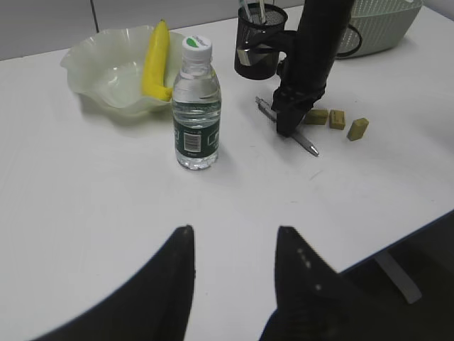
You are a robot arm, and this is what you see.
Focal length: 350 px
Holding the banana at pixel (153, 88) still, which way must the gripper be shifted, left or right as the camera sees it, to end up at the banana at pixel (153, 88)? Left.
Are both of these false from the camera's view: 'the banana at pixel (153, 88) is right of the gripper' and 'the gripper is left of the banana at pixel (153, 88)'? Yes.
